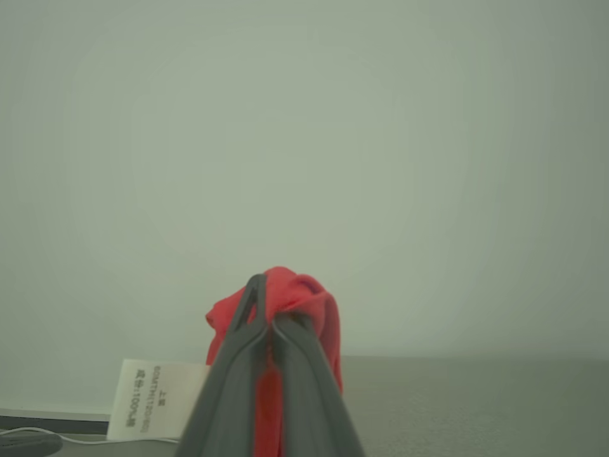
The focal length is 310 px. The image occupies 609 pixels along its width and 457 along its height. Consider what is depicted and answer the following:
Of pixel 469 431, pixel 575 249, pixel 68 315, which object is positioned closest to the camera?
pixel 469 431

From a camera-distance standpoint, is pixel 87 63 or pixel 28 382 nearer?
pixel 87 63

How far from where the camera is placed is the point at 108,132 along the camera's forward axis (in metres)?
0.576

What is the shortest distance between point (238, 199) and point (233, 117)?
0.518ft

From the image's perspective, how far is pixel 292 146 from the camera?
2.102ft

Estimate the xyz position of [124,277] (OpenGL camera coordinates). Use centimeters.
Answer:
(-39.2, -10.5, -63.1)

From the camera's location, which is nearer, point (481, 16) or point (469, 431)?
point (469, 431)

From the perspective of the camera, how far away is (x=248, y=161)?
2.075 ft

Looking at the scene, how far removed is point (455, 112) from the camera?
0.665m

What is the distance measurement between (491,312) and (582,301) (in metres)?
0.234

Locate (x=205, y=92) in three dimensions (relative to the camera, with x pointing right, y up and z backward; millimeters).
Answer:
(-191, 259, -595)

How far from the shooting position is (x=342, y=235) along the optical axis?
689 mm

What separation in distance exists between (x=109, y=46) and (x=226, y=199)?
1.144 feet

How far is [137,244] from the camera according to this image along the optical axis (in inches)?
24.55

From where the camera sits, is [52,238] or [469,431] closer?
[469,431]

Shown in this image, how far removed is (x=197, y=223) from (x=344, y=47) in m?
0.440

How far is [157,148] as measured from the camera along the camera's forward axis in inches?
23.53

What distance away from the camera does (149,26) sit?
0.557 metres

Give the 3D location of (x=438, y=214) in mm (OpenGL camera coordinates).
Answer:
(277, 27, -700)

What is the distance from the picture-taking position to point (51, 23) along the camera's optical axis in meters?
0.525

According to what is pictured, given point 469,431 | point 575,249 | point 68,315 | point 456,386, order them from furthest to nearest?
point 575,249, point 68,315, point 456,386, point 469,431

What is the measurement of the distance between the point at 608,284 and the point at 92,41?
123.4cm

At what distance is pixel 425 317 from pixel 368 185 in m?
0.341
